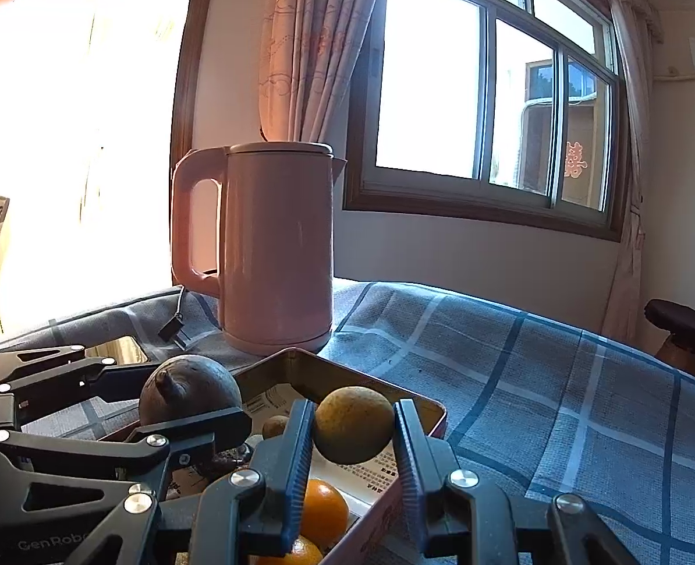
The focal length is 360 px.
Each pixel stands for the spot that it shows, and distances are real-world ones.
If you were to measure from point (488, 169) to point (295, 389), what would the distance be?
4.531 feet

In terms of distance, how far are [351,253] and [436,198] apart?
0.395m

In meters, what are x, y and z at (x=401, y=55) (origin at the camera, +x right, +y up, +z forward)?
(0.199, 0.868, 1.147)

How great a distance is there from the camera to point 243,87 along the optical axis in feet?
3.053

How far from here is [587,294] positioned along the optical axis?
5.894ft

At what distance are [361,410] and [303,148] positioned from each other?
0.993 ft

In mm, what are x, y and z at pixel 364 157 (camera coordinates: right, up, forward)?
(57, 426, 1165)

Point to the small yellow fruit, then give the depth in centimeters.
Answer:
(353, 424), 10.0 centimeters

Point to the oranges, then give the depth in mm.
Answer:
[326,505], 162 mm

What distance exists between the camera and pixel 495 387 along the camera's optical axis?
322 mm

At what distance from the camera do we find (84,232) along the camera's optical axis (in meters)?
1.047

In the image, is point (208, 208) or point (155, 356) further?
point (208, 208)

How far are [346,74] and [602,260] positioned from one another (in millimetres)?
1818

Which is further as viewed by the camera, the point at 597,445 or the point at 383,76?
the point at 383,76

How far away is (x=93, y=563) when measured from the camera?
3.9 centimetres

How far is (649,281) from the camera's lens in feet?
5.761

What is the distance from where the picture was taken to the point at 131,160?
94.4cm

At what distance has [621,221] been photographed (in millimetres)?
1743
